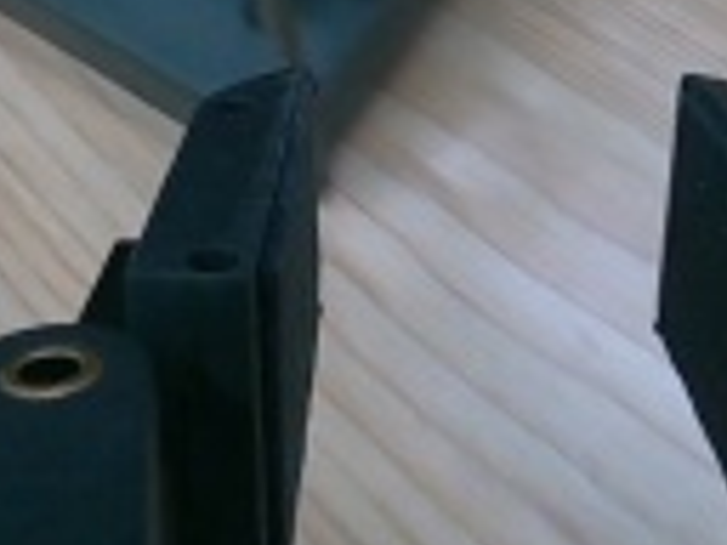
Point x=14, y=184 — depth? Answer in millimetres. The depth is 205 mm.
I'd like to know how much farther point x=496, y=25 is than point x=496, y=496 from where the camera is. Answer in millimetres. Depth difference is 39 mm.
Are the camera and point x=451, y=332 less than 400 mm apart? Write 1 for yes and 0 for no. 1
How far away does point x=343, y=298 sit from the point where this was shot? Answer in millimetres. Depth: 185 mm.
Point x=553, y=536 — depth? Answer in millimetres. Roughly 164 mm.
